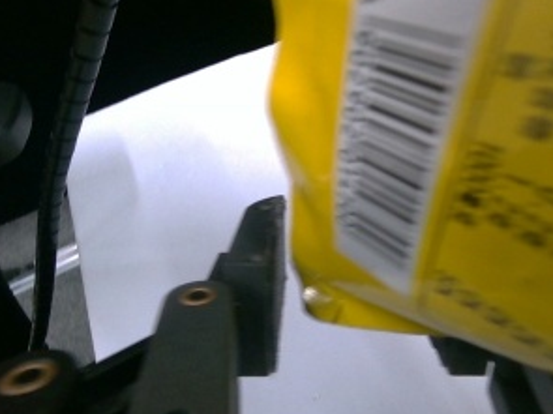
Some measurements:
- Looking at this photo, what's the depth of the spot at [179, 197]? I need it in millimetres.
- The depth is 291 millimetres.
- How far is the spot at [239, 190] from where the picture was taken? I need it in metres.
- About 0.282 metres.
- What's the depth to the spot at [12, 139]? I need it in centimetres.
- That's 26.2 centimetres.
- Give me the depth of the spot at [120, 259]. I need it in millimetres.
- That's 264 millimetres.
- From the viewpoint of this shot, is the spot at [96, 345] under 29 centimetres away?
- yes
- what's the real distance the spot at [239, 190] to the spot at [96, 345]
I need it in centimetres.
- About 12.4 centimetres, straight-line.
